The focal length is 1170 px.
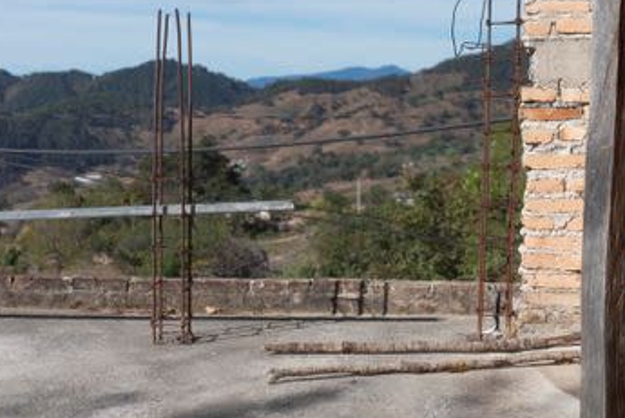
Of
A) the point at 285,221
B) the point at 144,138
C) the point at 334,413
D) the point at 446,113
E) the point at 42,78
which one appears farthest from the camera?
the point at 42,78

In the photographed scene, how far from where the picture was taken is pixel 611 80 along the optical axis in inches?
156

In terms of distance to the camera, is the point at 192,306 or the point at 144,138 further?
the point at 144,138

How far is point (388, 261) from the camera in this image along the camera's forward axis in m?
14.0

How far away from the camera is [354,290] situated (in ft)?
28.0

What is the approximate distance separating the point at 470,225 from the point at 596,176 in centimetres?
949

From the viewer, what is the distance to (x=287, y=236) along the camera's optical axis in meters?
23.8

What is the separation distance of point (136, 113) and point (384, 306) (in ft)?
109

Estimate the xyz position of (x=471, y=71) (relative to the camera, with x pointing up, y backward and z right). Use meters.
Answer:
(3.58, -30.09, 4.13)

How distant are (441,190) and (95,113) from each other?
26322 millimetres

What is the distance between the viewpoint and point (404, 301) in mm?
8478

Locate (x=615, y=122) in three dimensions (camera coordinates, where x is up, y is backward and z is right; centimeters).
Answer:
(30, -395, 104)

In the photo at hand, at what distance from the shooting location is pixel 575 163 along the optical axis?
657cm

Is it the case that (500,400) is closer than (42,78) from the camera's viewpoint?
Yes

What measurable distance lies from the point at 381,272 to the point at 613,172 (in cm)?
977

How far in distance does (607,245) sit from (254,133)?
3351 cm

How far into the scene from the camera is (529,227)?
6774 mm

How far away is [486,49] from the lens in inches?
281

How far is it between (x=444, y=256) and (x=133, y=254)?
5722mm

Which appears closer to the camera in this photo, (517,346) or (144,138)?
(517,346)

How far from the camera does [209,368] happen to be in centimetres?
654

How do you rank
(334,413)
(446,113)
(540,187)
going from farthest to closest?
(446,113) > (540,187) > (334,413)

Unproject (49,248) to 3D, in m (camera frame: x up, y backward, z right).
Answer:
(-0.57, -17.94, -3.82)
